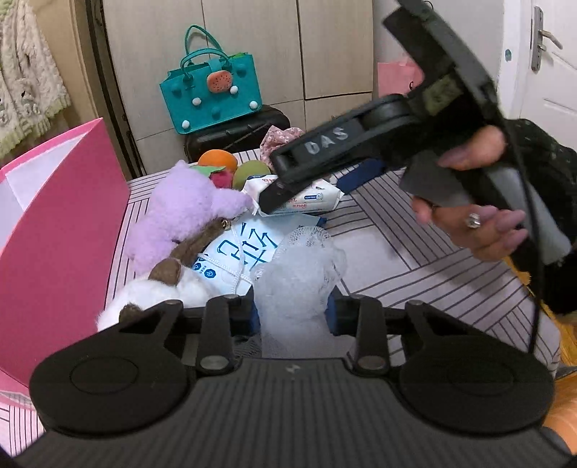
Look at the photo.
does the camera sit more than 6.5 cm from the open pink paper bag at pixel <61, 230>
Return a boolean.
True
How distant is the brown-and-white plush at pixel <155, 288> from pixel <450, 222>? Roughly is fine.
17 cm
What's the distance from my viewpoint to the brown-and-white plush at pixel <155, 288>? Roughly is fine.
12 cm
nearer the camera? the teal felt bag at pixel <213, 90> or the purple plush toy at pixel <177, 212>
The purple plush toy
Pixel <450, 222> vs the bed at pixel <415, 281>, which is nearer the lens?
Pixel <450, 222>
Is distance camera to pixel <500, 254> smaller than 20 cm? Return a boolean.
True
